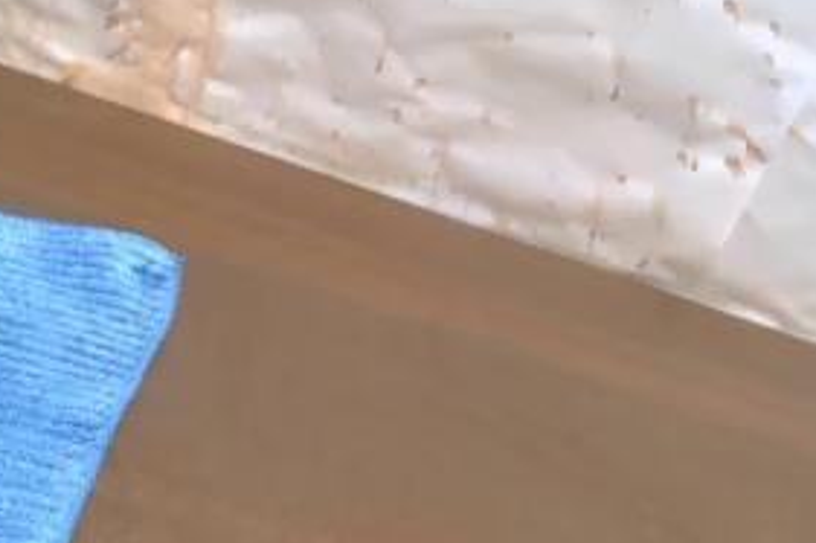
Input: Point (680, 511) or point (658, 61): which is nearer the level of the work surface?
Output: point (680, 511)
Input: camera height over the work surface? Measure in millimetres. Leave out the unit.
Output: 245
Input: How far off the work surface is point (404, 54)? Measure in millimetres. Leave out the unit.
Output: 89
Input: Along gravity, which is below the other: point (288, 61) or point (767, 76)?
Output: point (288, 61)
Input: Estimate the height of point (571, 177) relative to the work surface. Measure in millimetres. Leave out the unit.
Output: 51
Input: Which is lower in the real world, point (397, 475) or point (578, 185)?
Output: point (397, 475)
